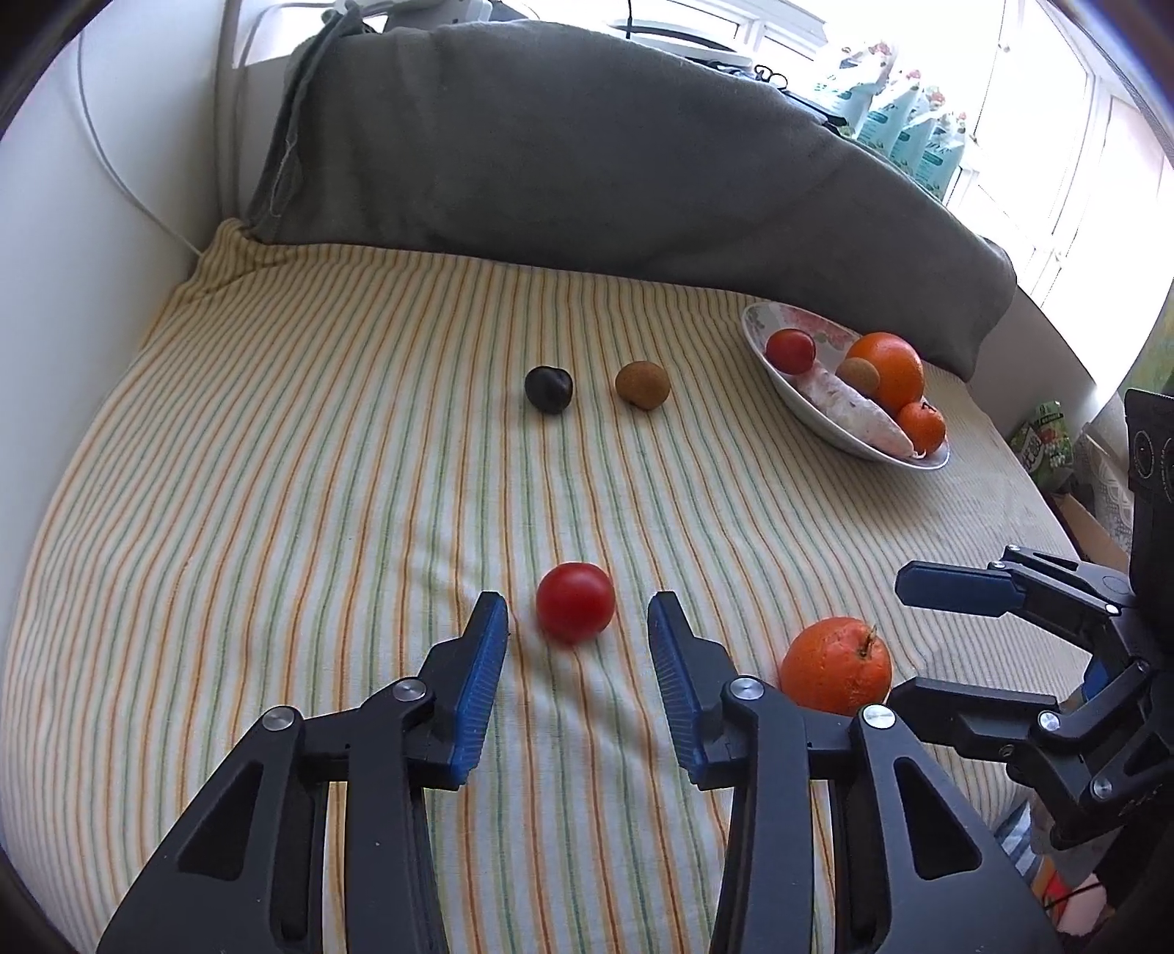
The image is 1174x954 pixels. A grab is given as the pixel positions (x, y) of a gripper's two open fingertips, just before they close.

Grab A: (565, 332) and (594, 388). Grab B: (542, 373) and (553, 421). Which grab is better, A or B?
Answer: B

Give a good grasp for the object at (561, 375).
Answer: [[508, 363], [591, 432]]

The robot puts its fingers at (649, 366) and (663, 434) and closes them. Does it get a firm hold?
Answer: Yes

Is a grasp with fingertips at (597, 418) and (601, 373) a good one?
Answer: No

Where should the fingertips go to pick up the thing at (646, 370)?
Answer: [[599, 400], [681, 393]]

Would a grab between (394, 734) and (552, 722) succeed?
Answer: No

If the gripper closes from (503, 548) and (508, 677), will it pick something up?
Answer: No

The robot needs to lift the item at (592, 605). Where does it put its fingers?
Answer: [[506, 583], [638, 636]]

